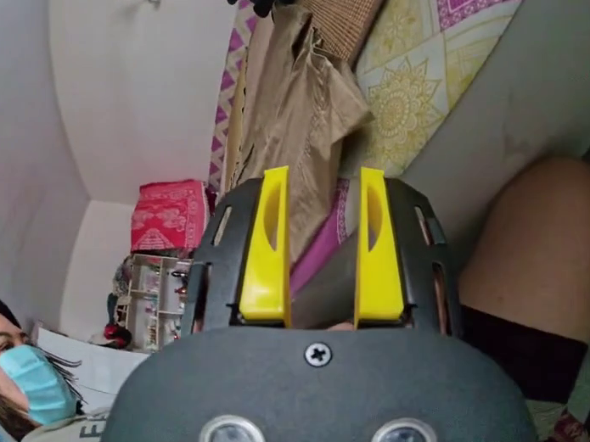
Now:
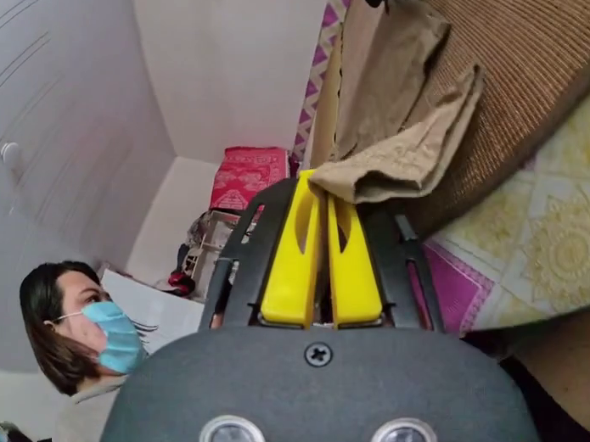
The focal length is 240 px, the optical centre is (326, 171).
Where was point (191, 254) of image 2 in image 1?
[120, 303]
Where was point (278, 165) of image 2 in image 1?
[196, 198]
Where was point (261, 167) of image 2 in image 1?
[179, 202]
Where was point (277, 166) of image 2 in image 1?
[194, 199]
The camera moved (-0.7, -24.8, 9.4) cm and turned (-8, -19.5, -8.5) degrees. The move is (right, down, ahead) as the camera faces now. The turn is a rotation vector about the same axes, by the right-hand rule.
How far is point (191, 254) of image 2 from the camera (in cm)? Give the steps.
In image 1: (120, 303)
Lens distortion: too large to triangulate
Estimated depth ~ 345.1 cm
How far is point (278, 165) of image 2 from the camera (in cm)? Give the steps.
In image 1: (196, 198)
Lens distortion: too large to triangulate
Estimated depth ~ 400.2 cm
